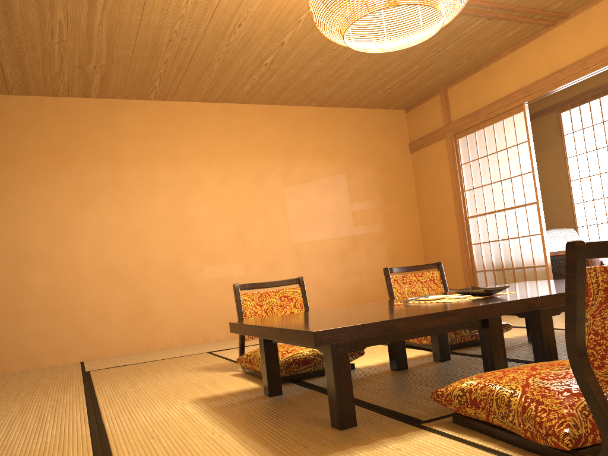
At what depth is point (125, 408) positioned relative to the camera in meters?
2.54

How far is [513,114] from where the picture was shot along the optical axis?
5.09 meters

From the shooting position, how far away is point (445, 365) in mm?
2741

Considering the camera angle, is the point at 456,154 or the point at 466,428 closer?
the point at 466,428

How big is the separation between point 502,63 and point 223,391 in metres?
4.21

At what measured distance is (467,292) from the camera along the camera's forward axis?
2.53 metres

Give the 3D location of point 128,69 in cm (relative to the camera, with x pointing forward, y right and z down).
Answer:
(458, -153, -147)

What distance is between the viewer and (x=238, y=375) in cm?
313

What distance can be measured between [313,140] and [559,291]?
4.18 metres

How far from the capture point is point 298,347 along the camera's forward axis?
2.90m

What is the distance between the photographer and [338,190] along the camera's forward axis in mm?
6107

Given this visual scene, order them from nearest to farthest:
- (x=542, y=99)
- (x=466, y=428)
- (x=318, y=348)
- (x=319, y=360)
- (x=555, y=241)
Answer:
(x=466, y=428) < (x=318, y=348) < (x=319, y=360) < (x=555, y=241) < (x=542, y=99)

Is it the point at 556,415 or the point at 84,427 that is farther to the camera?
the point at 84,427

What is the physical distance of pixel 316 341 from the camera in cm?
168

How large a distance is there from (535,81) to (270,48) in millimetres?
2415

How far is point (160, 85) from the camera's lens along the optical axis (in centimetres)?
500

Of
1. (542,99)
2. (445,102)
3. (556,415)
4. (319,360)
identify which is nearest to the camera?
(556,415)

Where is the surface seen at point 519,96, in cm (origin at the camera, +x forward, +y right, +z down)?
(495, 203, -134)

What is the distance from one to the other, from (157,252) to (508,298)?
3811 mm

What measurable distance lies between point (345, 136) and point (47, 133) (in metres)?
3.18

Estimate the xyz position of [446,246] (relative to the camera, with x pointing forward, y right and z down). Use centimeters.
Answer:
(609, 165, 9)

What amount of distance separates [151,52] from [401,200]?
341 cm

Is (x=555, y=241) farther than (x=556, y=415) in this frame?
Yes
